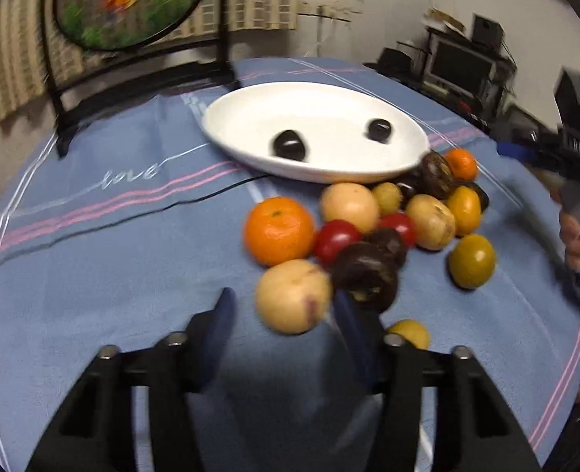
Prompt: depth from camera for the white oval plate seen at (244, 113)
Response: ~27.7 cm

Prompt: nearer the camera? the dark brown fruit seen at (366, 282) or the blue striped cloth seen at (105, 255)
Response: the dark brown fruit

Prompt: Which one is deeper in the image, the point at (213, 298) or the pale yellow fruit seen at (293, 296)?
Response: the point at (213, 298)

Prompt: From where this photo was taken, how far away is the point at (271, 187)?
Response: ~20.1 cm

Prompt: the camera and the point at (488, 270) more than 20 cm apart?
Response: no

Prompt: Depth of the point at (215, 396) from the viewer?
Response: ~9.7 cm

